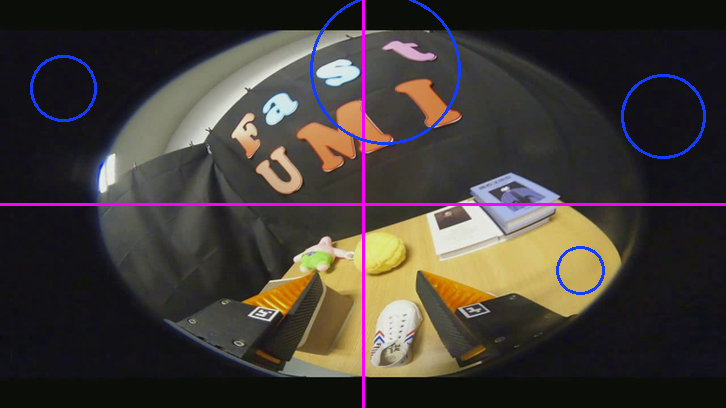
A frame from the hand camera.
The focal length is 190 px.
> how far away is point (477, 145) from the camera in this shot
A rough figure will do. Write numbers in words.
Sixty-two centimetres.
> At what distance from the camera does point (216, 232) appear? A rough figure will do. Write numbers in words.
Eighty-two centimetres.
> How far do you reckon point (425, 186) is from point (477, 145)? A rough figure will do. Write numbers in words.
Thirty-one centimetres.
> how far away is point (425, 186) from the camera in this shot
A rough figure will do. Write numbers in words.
Seventy-seven centimetres.
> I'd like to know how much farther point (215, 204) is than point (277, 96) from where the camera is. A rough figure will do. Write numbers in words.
Eighteen centimetres.
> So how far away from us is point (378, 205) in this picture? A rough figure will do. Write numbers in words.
Eighty-seven centimetres.
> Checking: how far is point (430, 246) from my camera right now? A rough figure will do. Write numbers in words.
Fifty centimetres.
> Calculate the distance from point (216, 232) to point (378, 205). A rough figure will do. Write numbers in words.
Ninety-six centimetres.
